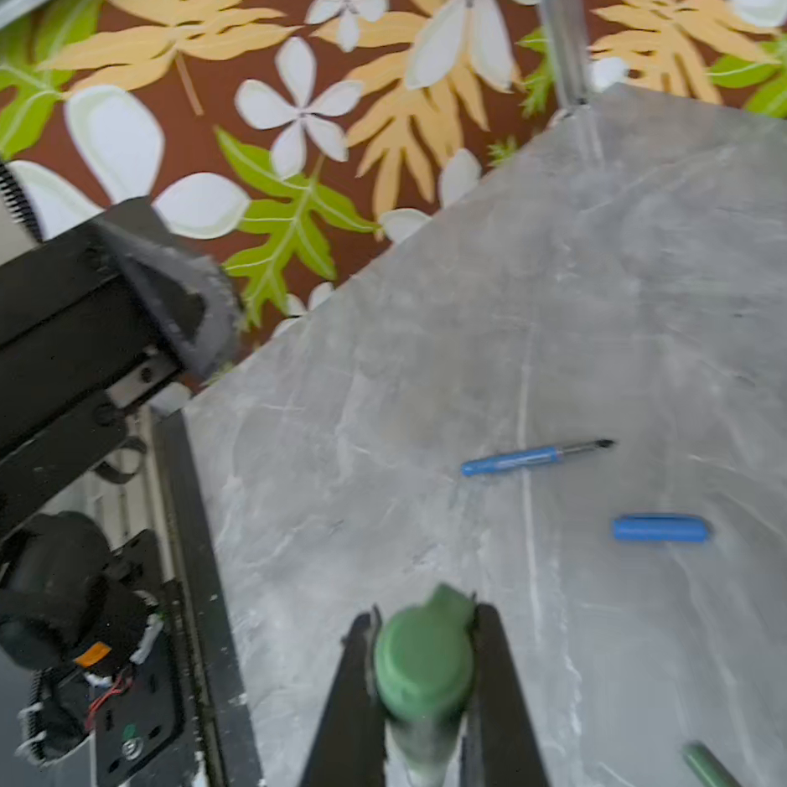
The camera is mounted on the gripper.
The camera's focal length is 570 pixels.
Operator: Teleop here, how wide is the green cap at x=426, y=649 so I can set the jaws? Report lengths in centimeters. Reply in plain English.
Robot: 1.3 centimeters
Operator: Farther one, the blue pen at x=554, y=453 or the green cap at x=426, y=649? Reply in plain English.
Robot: The farther one is the blue pen.
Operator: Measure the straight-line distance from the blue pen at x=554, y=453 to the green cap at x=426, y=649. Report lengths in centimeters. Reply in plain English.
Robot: ~38.6 centimeters
